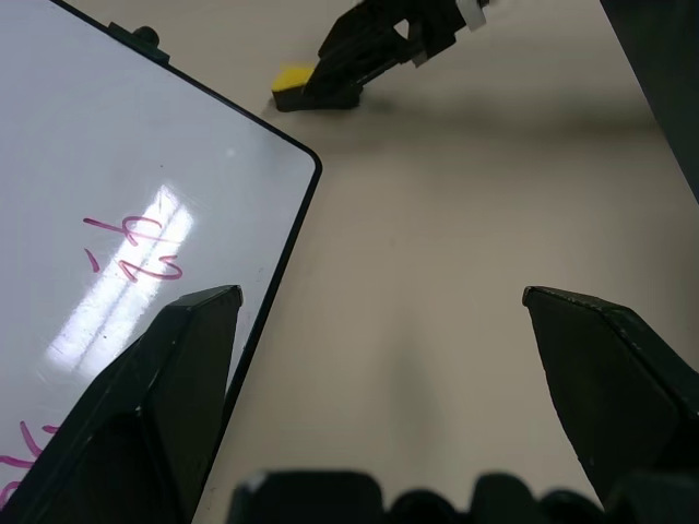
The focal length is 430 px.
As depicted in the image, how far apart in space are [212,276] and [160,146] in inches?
2.76

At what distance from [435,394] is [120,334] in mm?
127

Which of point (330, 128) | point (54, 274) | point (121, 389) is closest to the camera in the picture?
point (121, 389)

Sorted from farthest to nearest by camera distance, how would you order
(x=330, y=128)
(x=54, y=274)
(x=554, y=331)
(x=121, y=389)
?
(x=330, y=128) > (x=54, y=274) > (x=554, y=331) > (x=121, y=389)

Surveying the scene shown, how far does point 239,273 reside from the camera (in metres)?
0.19

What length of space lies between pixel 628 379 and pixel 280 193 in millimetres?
186

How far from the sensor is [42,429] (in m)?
0.13

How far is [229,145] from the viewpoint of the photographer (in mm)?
223

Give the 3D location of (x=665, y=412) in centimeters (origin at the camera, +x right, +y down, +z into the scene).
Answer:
(4.5, 2.1, 6.0)

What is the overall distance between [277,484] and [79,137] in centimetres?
19.0

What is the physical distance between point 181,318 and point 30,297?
0.363ft

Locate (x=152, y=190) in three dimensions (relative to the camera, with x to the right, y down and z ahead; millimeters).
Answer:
(-87, -33, 190)

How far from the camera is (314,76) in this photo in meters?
0.28

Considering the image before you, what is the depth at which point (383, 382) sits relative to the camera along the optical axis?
0.609ft

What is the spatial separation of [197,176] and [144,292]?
0.07 m

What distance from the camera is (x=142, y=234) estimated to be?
0.18 metres

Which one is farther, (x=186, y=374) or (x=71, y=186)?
(x=71, y=186)

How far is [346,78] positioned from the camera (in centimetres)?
27.8

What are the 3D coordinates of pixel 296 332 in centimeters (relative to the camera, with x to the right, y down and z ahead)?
(-2.3, 3.0, 19.2)

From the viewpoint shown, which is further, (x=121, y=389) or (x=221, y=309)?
(x=221, y=309)

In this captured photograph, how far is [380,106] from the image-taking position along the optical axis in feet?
0.97

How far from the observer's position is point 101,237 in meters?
0.17

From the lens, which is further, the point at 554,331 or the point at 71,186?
the point at 71,186
